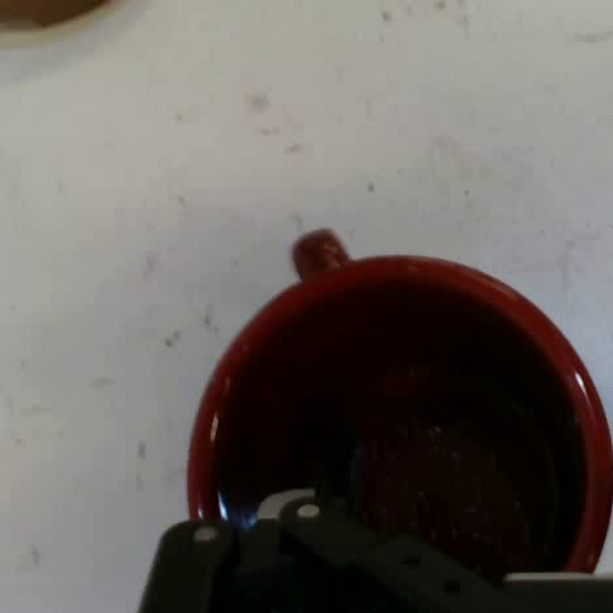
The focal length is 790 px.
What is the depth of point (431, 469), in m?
0.262
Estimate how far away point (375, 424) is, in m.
0.269
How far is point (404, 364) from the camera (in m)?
0.259
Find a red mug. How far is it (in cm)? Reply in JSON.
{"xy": [467, 401], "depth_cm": 26.3}
